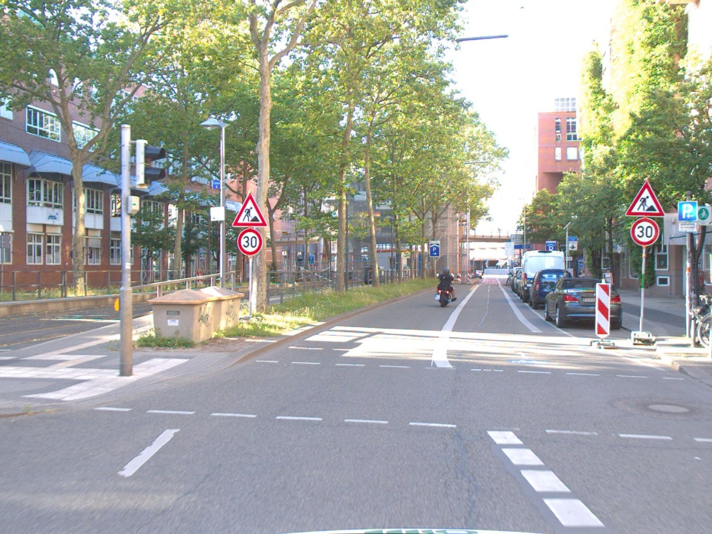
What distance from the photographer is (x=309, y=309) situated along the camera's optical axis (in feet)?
74.3

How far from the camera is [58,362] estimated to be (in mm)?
11276

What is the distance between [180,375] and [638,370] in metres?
7.10

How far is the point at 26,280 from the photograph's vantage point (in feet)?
166

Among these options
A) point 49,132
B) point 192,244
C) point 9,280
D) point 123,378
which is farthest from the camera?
point 192,244

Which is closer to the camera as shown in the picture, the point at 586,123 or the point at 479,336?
the point at 479,336

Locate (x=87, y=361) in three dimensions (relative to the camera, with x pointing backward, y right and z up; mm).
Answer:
(-11418, -4188, -1404)

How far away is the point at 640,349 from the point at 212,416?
10.0 meters

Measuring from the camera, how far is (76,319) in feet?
71.1

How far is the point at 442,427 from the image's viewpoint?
7.03 metres

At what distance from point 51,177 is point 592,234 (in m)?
40.4

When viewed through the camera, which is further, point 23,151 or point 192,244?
point 192,244

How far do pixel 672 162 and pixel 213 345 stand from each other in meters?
20.3

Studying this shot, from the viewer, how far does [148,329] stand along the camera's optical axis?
1573 centimetres

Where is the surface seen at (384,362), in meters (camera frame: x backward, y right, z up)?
(-11.73, 0.47, -1.49)

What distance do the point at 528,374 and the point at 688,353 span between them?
4.14 m

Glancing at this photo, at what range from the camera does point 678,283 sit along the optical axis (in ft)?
129

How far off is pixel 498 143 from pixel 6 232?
3894 centimetres

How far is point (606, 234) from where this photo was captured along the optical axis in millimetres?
57881

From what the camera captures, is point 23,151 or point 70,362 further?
point 23,151

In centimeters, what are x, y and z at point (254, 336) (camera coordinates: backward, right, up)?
(-1481, -207, -136)

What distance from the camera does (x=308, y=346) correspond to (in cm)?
1409

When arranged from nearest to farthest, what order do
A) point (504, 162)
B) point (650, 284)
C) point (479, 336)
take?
point (479, 336)
point (650, 284)
point (504, 162)
